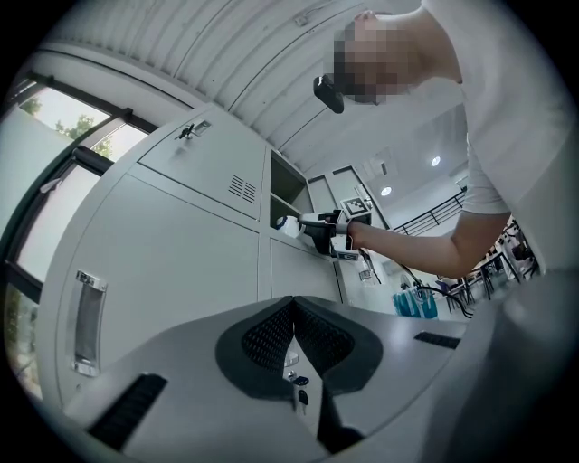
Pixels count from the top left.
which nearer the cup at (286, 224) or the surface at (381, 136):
The cup at (286, 224).
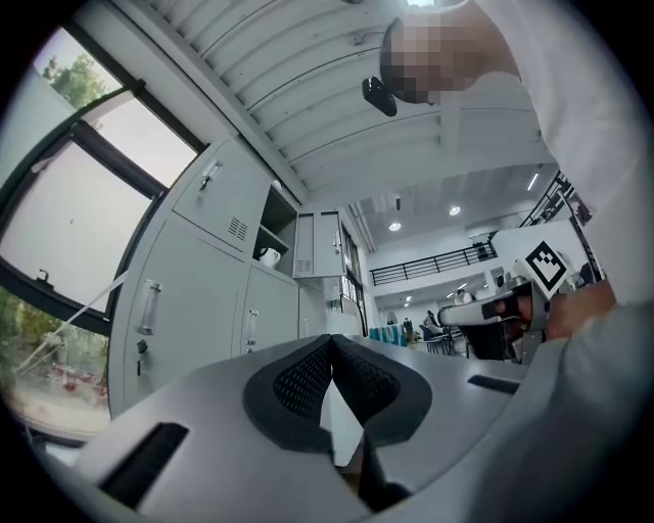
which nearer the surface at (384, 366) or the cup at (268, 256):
The surface at (384, 366).
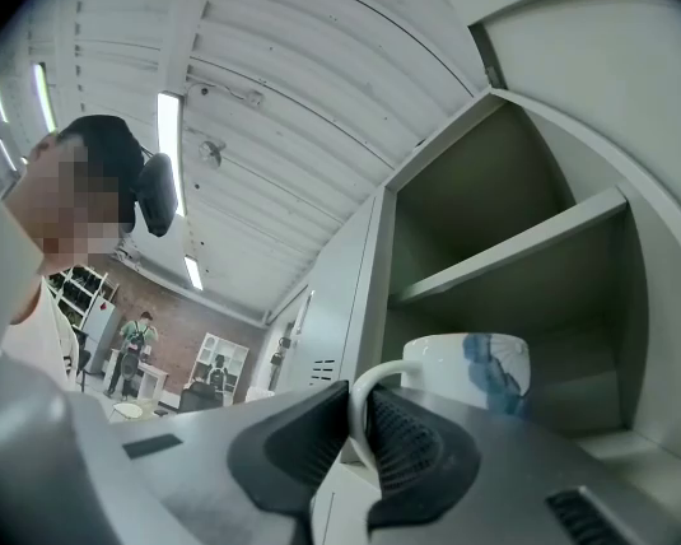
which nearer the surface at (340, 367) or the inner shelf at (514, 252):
The inner shelf at (514, 252).
